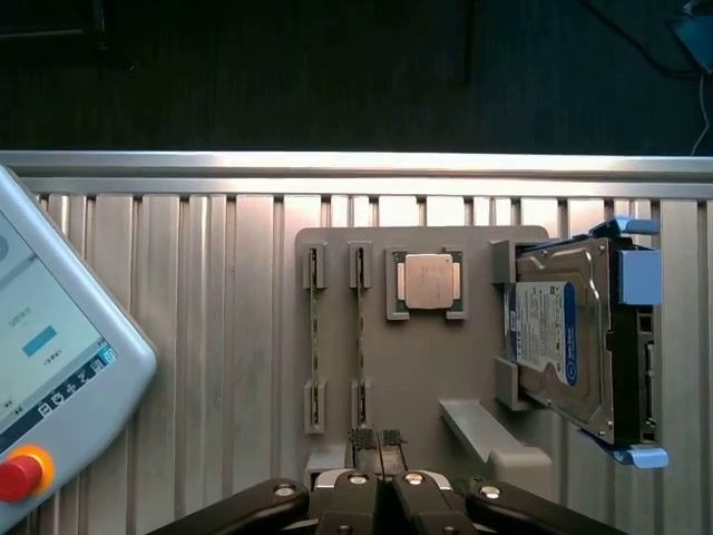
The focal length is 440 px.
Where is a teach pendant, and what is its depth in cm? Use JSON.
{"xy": [56, 369], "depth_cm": 32.9}
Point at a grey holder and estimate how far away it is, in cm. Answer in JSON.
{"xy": [428, 385], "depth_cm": 35.6}
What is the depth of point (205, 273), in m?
0.37
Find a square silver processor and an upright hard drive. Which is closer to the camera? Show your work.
Square silver processor: at (428, 279), depth: about 34.4 cm
Upright hard drive: at (563, 341), depth: about 25.5 cm
Compare the depths: 25.5 < 34.4
Answer: upright hard drive
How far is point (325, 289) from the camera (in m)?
0.36
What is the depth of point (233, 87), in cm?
120.7
